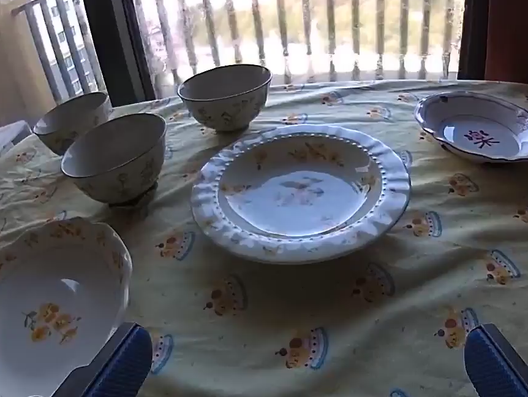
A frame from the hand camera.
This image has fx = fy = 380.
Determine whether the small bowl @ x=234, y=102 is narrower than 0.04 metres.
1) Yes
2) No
2
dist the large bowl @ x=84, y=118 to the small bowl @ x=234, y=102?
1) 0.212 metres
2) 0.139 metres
1
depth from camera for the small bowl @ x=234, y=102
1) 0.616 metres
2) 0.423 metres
2
